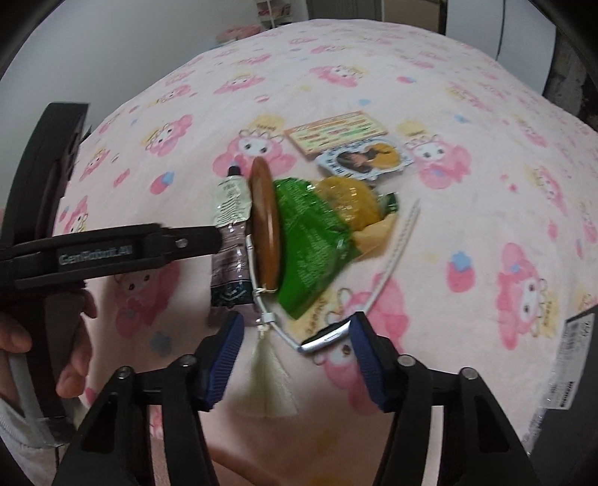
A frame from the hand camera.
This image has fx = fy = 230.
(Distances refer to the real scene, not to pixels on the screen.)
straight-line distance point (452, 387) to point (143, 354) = 8.3 in
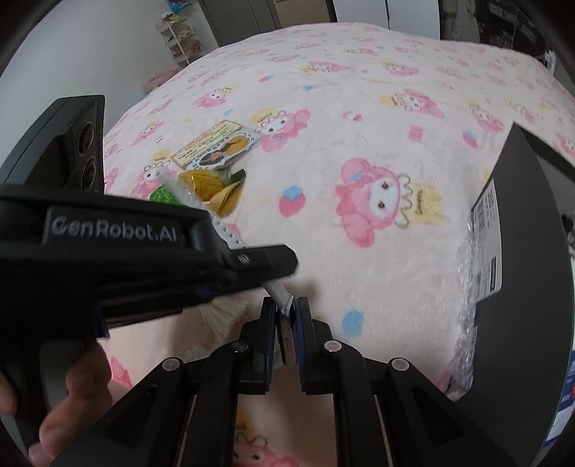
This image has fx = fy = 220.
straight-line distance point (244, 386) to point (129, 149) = 19.8 in
